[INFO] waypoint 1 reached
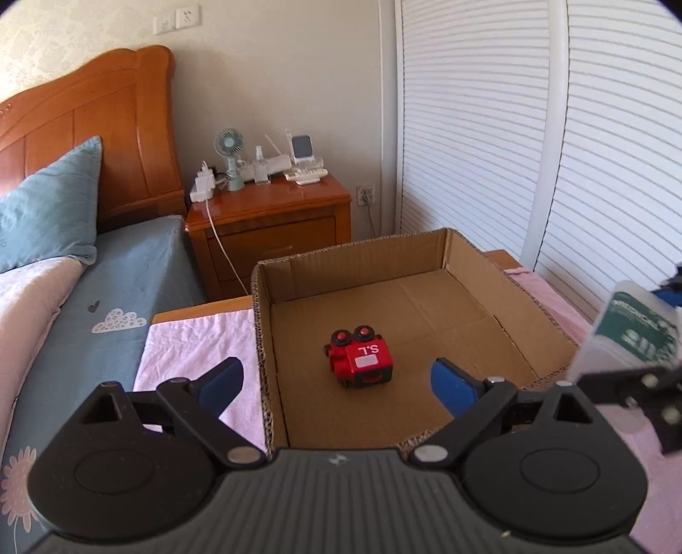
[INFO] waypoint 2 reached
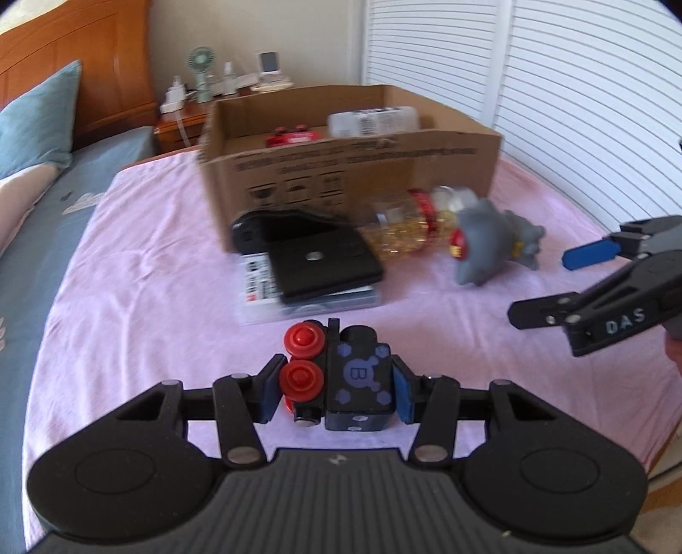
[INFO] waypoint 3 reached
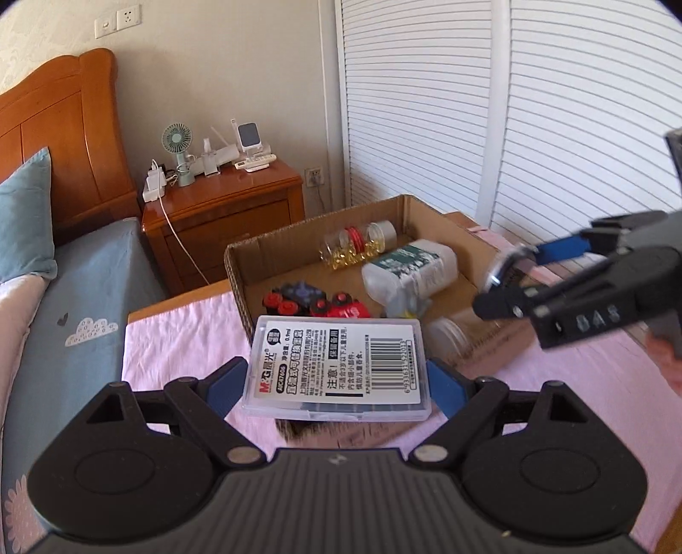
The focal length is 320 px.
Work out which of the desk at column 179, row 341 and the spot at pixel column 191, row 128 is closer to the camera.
The desk at column 179, row 341 is the nearer one.

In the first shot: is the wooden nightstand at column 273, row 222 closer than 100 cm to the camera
Yes.

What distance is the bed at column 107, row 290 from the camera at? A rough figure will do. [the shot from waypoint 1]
Approximately 59 cm.

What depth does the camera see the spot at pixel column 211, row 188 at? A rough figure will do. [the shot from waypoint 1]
The spot at pixel column 211, row 188 sits about 92 cm away.

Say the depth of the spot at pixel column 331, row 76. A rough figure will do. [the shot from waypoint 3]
I'd estimate 107 cm.

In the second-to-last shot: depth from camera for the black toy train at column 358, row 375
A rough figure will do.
Roughly 13 cm.

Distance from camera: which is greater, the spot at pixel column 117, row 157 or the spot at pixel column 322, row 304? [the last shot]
Farther: the spot at pixel column 117, row 157

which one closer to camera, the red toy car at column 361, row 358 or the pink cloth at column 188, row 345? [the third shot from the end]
Pretty sure it's the red toy car.

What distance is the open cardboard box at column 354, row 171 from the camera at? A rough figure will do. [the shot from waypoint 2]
22 cm.

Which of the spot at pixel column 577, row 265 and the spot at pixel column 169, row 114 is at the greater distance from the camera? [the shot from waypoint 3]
Probably the spot at pixel column 169, row 114.

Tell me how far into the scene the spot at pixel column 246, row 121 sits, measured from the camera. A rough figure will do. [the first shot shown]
It's roughly 101 cm from the lens.

